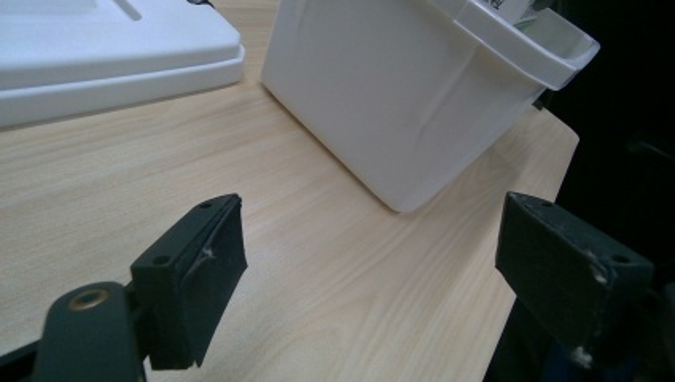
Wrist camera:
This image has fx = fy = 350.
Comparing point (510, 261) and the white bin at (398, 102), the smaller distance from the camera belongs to point (510, 261).
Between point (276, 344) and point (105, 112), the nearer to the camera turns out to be point (276, 344).
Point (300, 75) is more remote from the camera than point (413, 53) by 5.8 centimetres.
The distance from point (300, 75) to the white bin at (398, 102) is 8.1 centimetres.
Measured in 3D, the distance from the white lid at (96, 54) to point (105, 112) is 3.2 centimetres.
